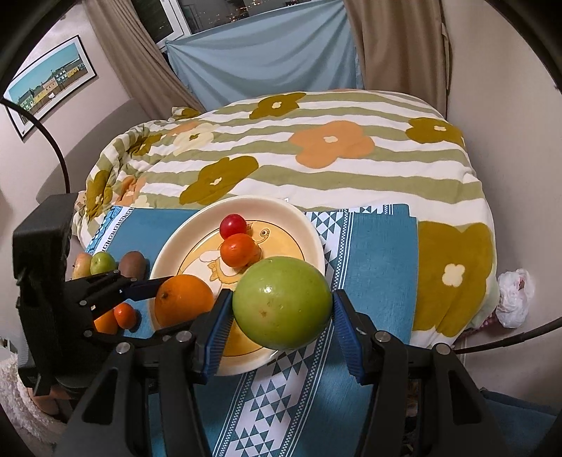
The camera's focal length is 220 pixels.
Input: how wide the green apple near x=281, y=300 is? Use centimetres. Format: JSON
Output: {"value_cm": 4.8}
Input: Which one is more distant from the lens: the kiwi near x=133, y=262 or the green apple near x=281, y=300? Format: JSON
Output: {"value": "kiwi"}
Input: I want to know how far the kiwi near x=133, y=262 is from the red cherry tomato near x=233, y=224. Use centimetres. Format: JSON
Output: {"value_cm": 16.8}
